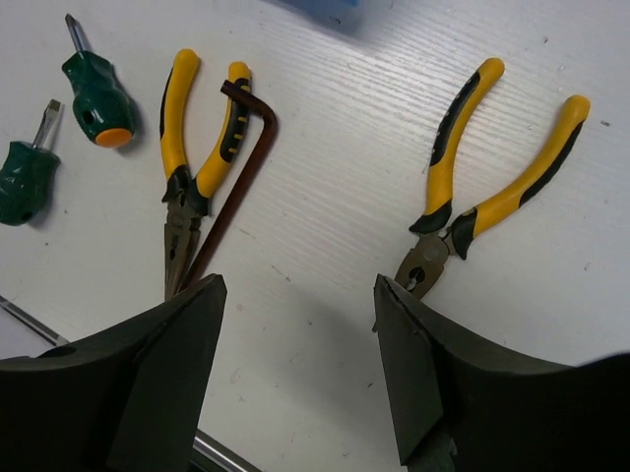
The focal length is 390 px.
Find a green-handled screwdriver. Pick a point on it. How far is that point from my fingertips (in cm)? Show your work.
Where the fingertips would meet: at (298, 284), depth ≈ 14.9 cm
Green-handled screwdriver: at (30, 167), depth ≈ 26.9 cm
Forward = object depth − fingertip depth = 26.9 − 14.9 = 12.0 cm
Right of the fingertips ≈ -19.5 cm
Down from the fingertips ≈ -6.9 cm
Distance = √(forward² + right² + down²) = √(12.0² + (-19.5)² + (-6.9)²) = 23.9 cm
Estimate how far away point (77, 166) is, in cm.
28.2
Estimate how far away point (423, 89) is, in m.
0.210
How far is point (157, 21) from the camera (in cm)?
24.6
